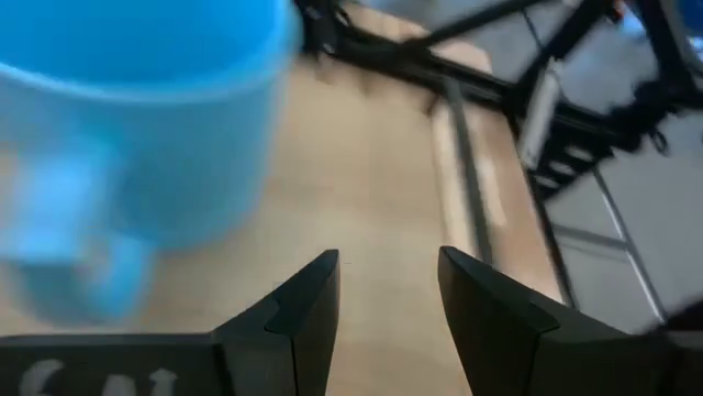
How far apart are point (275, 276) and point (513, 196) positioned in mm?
408

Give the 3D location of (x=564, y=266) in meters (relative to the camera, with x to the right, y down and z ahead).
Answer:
(0.257, 0.079, 0.435)

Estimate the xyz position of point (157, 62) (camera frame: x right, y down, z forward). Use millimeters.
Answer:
(-85, -60, 152)

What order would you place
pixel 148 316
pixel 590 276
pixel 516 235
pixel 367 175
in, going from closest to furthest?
pixel 148 316
pixel 367 175
pixel 516 235
pixel 590 276

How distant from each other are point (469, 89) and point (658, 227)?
7.219 feet

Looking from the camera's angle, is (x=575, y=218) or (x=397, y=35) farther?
(x=575, y=218)

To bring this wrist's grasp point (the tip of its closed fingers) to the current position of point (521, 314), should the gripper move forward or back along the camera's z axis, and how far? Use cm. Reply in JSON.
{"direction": "back", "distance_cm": 4.5}

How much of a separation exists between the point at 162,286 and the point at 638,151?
79.4cm

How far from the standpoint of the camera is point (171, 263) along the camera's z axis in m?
0.148

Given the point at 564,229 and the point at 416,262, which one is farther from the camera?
the point at 564,229

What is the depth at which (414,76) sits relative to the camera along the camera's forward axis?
1.773 feet

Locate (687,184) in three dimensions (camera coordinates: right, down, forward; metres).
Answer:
(2.309, -0.124, 2.452)

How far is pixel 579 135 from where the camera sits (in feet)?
2.014

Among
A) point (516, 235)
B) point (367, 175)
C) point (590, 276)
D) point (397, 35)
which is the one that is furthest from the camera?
point (590, 276)

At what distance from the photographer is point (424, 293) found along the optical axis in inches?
7.45

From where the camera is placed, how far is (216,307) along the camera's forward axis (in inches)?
5.70

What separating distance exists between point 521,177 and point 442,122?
1.024ft

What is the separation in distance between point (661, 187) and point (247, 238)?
3.008 meters

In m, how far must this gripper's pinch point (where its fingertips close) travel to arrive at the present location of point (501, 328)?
0.045

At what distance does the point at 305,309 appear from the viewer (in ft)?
0.218

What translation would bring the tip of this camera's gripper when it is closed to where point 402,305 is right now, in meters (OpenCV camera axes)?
(0.014, 0.033, 0.072)

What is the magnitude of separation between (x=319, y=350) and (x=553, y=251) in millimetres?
450

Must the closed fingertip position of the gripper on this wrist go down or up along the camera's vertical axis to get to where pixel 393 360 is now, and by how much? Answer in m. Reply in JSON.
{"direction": "down", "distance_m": 0.053}

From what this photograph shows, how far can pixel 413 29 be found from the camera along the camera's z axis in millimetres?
621

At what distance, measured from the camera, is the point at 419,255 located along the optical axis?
20.2 centimetres

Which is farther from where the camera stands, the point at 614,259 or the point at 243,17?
the point at 614,259

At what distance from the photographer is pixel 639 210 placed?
209.5 centimetres
